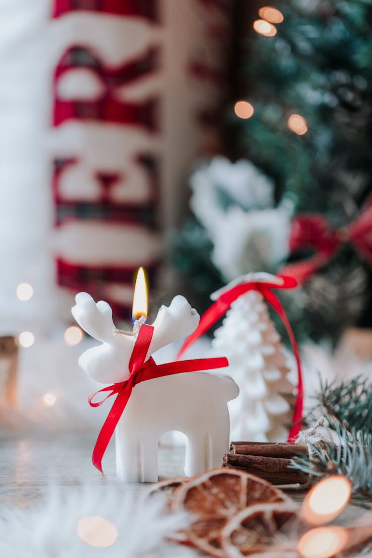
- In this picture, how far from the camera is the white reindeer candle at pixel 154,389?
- The white reindeer candle at pixel 154,389 sits about 0.419 m away.
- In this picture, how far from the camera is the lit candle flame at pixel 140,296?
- The lit candle flame at pixel 140,296 sits about 0.433 m away.
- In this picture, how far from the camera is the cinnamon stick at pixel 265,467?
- The cinnamon stick at pixel 265,467 sits about 0.406 m away.
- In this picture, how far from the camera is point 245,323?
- Point 245,323 sits about 0.484 m away.
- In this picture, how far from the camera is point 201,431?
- Point 201,431 sits about 0.421 m away.
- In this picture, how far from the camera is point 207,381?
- Point 207,381 sits about 0.422 m away.
